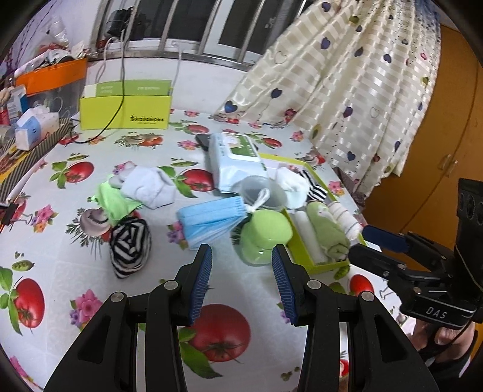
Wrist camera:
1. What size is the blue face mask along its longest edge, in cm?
Looks like 8.7 cm.
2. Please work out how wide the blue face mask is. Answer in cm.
My estimate is 4.4 cm.
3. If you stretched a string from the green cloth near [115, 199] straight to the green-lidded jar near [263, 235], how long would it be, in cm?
I'd say 19.6 cm.
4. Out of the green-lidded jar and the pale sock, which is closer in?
The green-lidded jar is in front.
